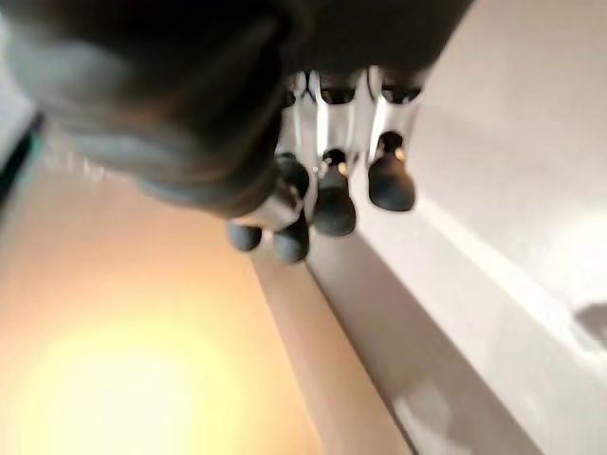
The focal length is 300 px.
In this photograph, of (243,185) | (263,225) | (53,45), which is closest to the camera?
(53,45)

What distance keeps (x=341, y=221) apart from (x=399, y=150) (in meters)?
0.037

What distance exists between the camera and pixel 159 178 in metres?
0.060

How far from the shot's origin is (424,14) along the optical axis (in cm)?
6.2

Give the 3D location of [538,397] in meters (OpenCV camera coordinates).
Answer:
(0.177, 0.111, 0.213)

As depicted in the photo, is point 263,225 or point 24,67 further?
point 263,225

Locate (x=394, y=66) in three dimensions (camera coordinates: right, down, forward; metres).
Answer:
(0.025, -0.042, 0.072)

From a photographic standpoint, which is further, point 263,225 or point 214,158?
point 263,225

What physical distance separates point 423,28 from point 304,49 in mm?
26

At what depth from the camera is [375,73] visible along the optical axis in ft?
0.337

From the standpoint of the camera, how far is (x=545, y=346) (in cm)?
21.3

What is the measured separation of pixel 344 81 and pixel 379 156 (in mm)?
32

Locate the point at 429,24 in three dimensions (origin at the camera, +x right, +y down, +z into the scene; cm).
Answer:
(2.9, -4.6, 6.3)

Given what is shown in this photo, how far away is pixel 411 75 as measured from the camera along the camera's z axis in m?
0.089

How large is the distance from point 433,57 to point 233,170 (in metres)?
0.054

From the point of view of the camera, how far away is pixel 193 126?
0.052 meters

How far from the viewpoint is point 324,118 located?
0.124 m

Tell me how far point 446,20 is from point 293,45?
3.3 centimetres

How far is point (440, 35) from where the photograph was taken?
6.6 cm

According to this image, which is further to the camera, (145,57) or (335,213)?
(335,213)

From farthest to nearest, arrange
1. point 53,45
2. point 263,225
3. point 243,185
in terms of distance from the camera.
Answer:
point 263,225 → point 243,185 → point 53,45

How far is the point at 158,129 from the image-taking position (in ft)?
0.166
